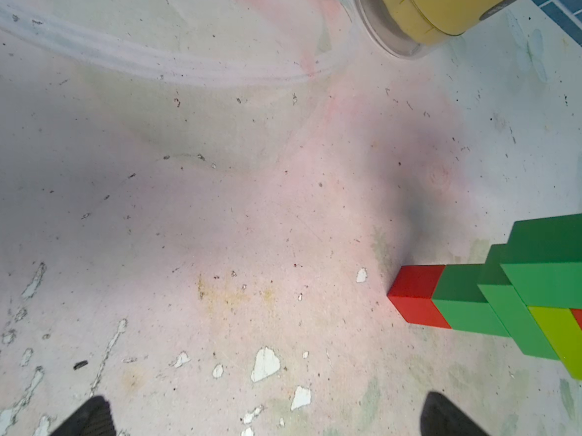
Of point column 133, row 292 and point column 211, row 163, which one is farther from the camera?
Answer:
point column 211, row 163
Which is at less depth: point column 35, row 379 or point column 556, row 392?
Answer:
point column 35, row 379
Which one is closer to the lens, point column 234, row 248 or point column 33, row 164, in this image?
Answer:
point column 33, row 164
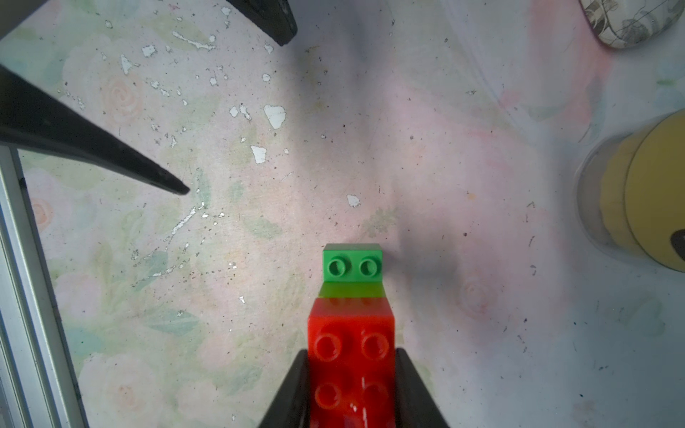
Of point column 380, row 285 and point column 417, row 392, which one is farther from the camera?
Answer:
point column 380, row 285
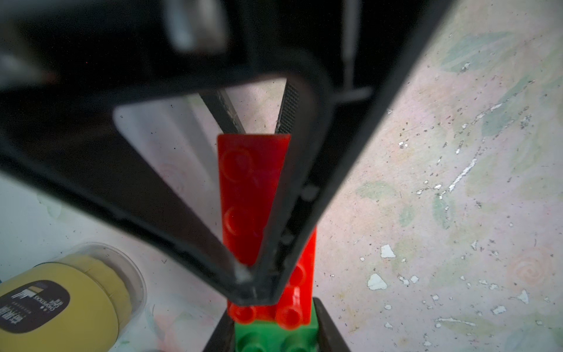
Of point column 492, row 311 and point column 398, row 107, which one is farther from the camera?
Answer:
point column 492, row 311
